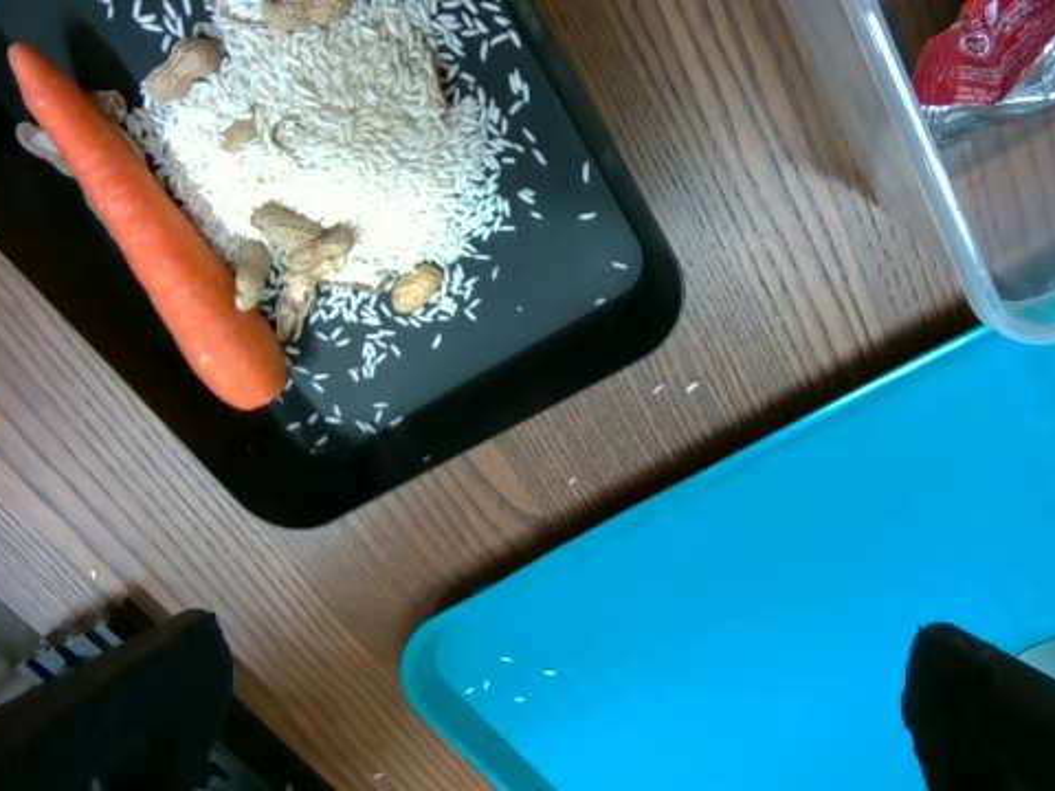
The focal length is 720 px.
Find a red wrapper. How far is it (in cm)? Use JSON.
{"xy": [996, 45], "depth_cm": 19.6}
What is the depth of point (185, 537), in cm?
33.1
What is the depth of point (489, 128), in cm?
24.6
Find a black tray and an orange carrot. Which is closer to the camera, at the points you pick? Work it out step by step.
Black tray: at (590, 262), depth: about 26.9 cm
Orange carrot: at (152, 231), depth: about 24.4 cm
Comparison: 24.4 < 26.9
Answer: orange carrot
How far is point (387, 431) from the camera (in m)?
0.30
